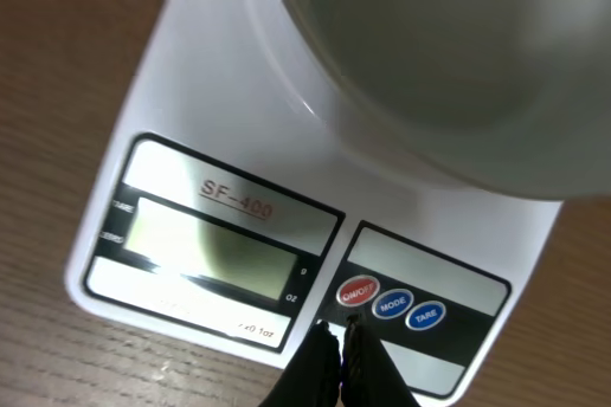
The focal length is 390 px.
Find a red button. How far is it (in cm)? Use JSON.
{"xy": [359, 291], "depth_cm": 13.6}
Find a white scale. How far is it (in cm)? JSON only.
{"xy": [460, 256], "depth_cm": 14.0}
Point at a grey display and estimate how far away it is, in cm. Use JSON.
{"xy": [210, 241], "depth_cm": 12.2}
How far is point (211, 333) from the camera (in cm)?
13.0
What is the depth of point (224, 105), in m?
0.114
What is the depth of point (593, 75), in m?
0.110
